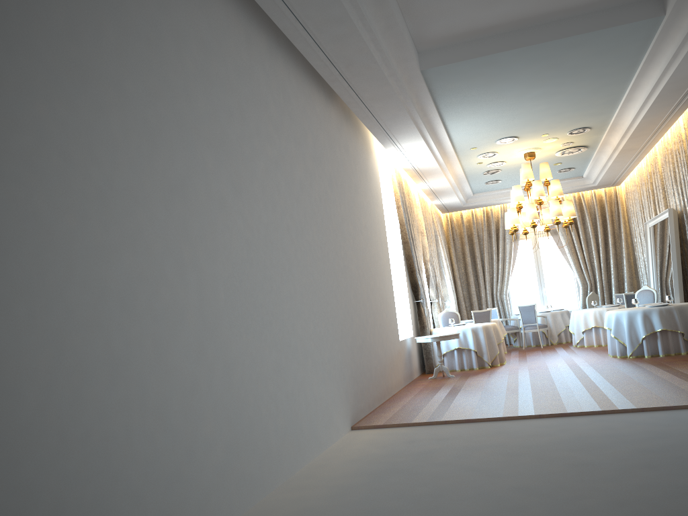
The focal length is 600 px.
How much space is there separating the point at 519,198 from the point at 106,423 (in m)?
10.7

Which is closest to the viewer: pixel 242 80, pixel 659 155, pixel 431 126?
pixel 242 80

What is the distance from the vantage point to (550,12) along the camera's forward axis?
23.2ft

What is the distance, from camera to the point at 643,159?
13848mm

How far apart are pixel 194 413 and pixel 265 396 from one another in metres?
1.09

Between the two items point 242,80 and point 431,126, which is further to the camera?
point 431,126

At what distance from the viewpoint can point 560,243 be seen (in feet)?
56.0

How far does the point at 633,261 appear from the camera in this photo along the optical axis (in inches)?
652

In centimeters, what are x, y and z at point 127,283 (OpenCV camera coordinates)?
(-119, 14, 329)

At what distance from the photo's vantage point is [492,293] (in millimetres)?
17438

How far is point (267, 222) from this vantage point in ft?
17.5

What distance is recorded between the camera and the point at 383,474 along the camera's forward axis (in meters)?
4.78

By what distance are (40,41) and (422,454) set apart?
4.28 m

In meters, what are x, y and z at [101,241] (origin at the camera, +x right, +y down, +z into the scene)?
(-1.27, -0.09, 3.12)

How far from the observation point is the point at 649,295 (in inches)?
466

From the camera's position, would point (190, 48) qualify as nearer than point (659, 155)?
Yes

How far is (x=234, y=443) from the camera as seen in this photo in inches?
165

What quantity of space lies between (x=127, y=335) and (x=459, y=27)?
18.8 feet

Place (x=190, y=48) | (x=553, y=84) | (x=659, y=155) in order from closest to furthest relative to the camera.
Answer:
(x=190, y=48), (x=553, y=84), (x=659, y=155)

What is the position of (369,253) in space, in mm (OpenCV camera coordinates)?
(390, -66, 8983)

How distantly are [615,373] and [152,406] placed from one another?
747cm

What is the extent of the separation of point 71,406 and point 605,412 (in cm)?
527

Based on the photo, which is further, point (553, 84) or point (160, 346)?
point (553, 84)
